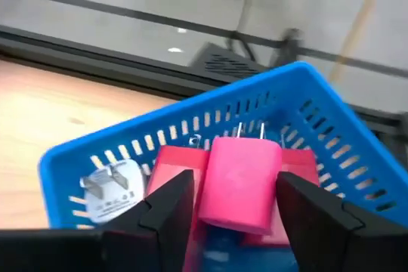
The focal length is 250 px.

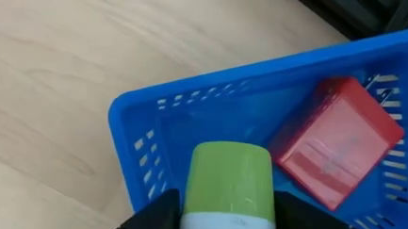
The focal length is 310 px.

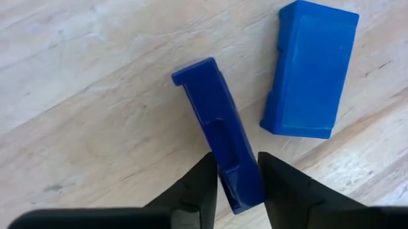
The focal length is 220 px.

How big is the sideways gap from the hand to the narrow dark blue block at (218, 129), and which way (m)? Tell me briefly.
Probably 0.009 metres to the left.
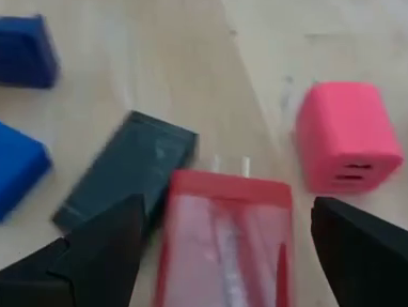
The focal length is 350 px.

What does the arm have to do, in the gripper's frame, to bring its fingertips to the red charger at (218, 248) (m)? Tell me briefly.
Should be 0.002 metres to the left, 0.012 metres down and 0.005 metres back.
